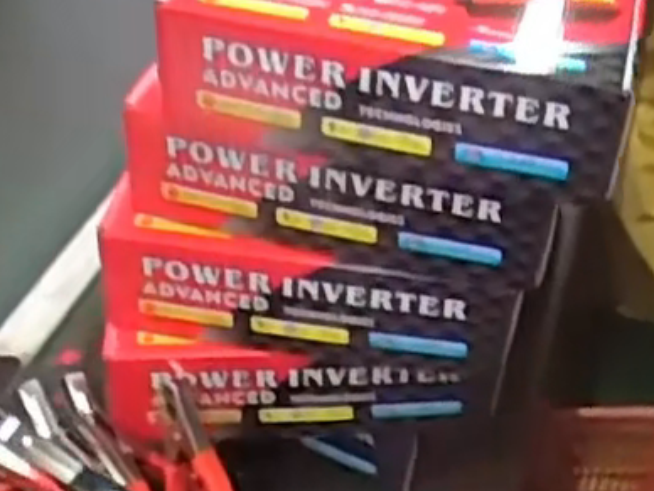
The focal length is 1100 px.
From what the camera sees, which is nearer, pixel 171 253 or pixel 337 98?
pixel 337 98

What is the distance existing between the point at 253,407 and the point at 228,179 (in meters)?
0.17

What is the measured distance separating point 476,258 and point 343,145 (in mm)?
109

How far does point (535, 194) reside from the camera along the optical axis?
0.61 metres

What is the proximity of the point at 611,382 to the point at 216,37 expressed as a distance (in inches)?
55.82

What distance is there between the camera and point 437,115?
591 mm

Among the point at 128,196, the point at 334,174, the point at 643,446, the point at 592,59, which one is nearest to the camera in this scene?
the point at 592,59

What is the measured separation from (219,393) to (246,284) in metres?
0.09

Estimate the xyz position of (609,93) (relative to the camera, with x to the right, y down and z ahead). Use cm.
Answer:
(14.5, -7.8, 55.6)

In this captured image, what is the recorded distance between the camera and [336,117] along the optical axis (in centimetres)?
61.3

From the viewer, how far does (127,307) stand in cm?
73.8

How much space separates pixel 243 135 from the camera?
651 millimetres

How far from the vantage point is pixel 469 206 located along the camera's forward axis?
2.079ft

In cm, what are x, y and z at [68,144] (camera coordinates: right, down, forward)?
(-31.3, -12.4, 136.8)

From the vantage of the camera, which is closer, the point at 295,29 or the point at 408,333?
the point at 295,29

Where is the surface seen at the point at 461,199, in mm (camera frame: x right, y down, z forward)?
(78, -26, 634)

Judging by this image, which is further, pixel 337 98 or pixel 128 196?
pixel 128 196

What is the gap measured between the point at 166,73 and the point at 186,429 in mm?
229

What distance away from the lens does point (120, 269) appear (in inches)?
28.61

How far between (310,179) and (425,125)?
91 mm

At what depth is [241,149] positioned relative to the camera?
2.173 feet

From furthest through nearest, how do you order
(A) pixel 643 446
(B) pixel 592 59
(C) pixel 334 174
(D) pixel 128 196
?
(A) pixel 643 446 → (D) pixel 128 196 → (C) pixel 334 174 → (B) pixel 592 59

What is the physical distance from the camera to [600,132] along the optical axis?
0.57 meters
